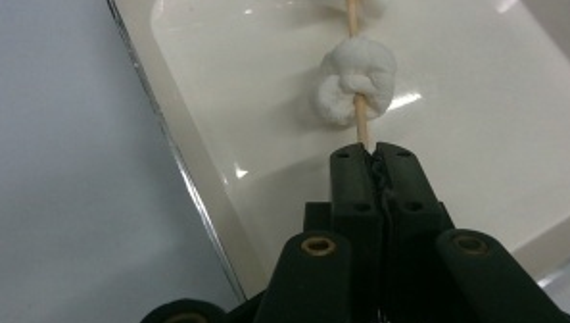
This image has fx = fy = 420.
[INFO] depth to the thin wooden stick near (352,16): 14cm
[INFO] depth to the surface at (37,141): 13cm
[INFO] depth to the surface at (563,193): 13cm
[INFO] depth to the surface at (551,72): 14cm
[INFO] depth to the surface at (300,16): 15cm
[INFO] depth to the surface at (52,273): 12cm
[INFO] farther item, the surface at (25,285) vs the surface at (469,272): the surface at (25,285)
